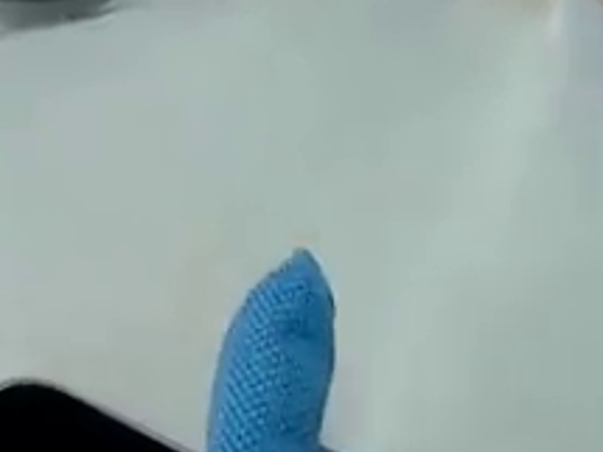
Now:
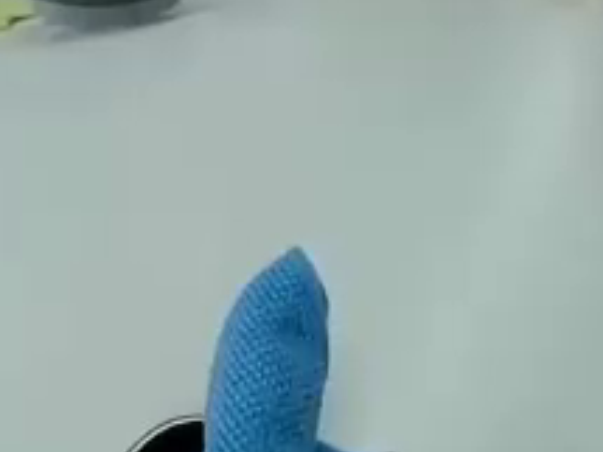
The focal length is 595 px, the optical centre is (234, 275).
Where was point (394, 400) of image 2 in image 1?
hidden
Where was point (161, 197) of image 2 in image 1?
[49, 182]
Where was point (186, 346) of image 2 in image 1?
[41, 316]
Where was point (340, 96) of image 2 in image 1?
[247, 86]
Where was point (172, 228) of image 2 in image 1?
[53, 210]
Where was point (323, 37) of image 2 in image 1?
[248, 30]
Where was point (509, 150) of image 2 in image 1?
[407, 136]
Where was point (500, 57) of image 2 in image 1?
[425, 49]
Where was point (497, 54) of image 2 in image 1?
[423, 46]
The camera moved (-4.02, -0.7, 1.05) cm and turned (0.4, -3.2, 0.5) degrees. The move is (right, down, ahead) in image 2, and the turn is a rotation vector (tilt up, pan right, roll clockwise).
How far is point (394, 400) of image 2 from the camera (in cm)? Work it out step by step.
In image 1: hidden, so can't triangulate
Depth by eye ≈ 17.1 cm
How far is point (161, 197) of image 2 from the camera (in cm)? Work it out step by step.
In image 1: (49, 182)
Lens distortion: too large to triangulate
Depth by eye ≈ 26.7 cm
